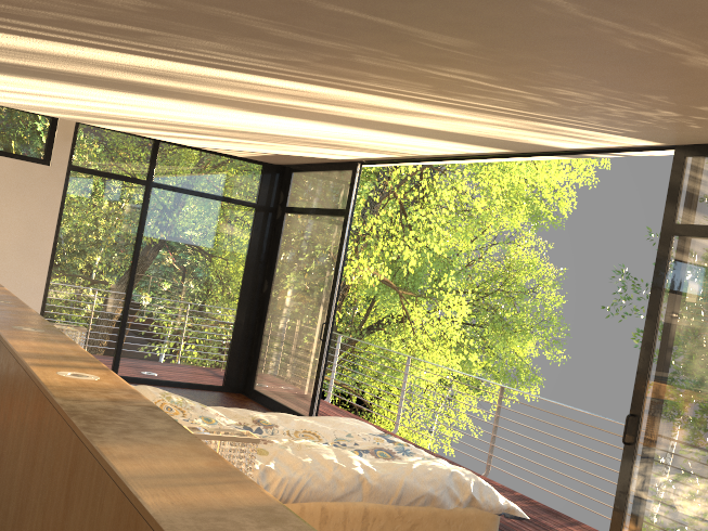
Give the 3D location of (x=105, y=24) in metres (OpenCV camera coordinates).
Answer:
(-0.59, -0.57, 2.34)

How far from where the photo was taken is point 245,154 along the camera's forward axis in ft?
27.8

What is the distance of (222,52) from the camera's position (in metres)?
2.68

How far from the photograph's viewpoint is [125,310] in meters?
9.84

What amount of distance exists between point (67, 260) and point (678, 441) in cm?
661

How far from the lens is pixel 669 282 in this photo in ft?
16.3

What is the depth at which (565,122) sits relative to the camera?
417 cm

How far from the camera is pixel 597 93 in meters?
3.12

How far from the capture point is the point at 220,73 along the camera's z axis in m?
3.12

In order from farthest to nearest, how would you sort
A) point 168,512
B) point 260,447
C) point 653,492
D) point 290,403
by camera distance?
point 290,403 > point 653,492 > point 260,447 > point 168,512

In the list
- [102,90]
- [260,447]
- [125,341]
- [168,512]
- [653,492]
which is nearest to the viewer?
[168,512]

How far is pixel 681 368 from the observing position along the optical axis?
480 centimetres

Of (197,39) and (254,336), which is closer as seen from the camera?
(197,39)

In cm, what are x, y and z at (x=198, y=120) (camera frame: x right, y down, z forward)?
(-80, -75, 507)

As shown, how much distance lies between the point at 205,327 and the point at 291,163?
1.95 m

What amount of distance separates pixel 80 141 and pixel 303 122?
527cm

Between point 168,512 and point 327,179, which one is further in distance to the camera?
point 327,179

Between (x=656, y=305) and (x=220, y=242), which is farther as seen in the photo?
(x=220, y=242)

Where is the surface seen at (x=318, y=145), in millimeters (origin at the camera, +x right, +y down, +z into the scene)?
(-243, -834, 6721)

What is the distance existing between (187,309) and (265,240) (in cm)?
110

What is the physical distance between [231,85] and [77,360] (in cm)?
122

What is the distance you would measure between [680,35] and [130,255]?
8.32 m

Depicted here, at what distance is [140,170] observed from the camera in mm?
9815
